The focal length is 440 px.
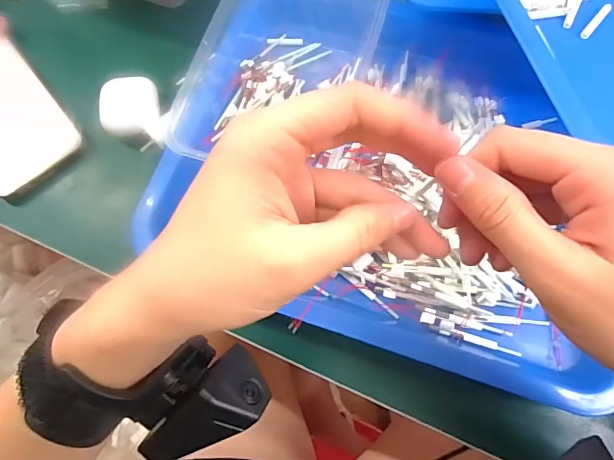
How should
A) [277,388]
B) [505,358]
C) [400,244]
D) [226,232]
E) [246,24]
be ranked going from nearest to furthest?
[226,232] < [400,244] < [505,358] < [246,24] < [277,388]

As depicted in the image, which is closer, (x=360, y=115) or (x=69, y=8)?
(x=360, y=115)

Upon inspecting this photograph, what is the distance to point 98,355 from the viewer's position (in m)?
0.16

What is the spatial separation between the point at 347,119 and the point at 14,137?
1.097ft

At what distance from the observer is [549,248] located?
0.15 m

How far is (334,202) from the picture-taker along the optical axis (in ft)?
0.61

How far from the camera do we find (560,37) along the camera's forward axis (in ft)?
0.90

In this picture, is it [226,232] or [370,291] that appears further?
[370,291]

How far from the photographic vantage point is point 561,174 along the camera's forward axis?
0.483 ft

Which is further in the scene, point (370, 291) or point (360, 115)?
point (370, 291)

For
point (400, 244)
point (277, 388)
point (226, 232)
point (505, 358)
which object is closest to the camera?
point (226, 232)

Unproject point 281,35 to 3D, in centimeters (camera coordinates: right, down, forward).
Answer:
(-2.1, -16.8, 37.1)

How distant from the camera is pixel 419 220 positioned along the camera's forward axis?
179 millimetres

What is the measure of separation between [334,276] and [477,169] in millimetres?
165

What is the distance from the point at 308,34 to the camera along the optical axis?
0.38 metres

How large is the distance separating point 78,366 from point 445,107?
0.29 meters

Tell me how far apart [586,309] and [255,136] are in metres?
0.12

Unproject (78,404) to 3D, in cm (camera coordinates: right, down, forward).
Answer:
(-8.4, 6.4, 16.9)

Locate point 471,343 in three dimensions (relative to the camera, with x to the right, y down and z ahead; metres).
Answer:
(0.110, 0.075, 0.290)

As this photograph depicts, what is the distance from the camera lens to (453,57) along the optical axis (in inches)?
13.68

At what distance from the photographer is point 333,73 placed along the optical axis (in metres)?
0.36

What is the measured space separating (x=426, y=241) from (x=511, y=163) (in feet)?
0.14

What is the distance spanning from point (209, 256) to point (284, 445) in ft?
1.32
